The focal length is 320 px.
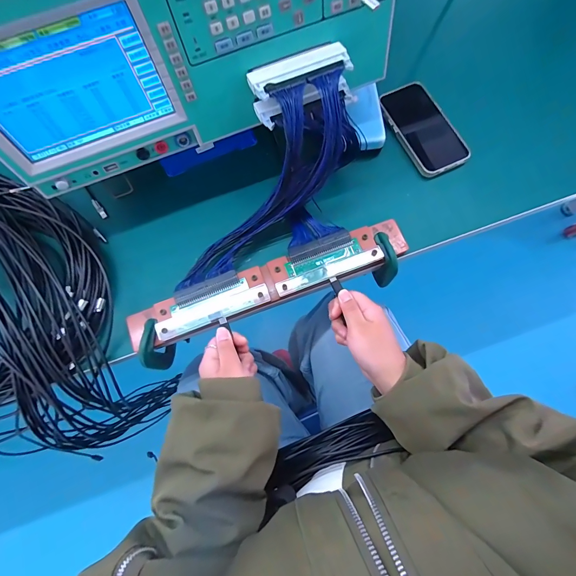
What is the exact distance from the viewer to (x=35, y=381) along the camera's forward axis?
14.47 inches

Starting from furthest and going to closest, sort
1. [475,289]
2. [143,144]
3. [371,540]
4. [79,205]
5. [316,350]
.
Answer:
[475,289], [316,350], [79,205], [143,144], [371,540]

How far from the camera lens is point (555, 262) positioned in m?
1.474

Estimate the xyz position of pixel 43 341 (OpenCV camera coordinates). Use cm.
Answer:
(-28.7, 6.2, 37.2)

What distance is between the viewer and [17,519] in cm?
155.6

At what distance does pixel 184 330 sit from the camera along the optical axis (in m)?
0.380

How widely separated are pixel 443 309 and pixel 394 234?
1800mm

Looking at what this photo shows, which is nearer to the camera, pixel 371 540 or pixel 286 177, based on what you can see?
pixel 371 540

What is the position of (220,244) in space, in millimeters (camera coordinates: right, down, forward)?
(-86, -55, 404)

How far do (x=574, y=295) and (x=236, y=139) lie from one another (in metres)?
1.732

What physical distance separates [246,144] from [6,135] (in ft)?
0.882

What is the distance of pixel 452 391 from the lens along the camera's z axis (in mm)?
305

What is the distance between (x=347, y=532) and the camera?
0.210m

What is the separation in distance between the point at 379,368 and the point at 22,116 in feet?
1.383

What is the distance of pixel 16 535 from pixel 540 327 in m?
2.849

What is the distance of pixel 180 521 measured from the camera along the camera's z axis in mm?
286

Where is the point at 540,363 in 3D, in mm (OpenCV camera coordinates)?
(1303, 390, 1639)

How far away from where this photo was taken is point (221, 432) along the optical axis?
304 mm

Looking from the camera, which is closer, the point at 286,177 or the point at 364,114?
the point at 286,177

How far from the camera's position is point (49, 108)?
0.956ft

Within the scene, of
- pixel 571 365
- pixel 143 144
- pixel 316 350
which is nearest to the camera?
pixel 143 144

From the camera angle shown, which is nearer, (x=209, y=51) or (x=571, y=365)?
(x=209, y=51)

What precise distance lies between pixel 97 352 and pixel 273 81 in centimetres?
36.2
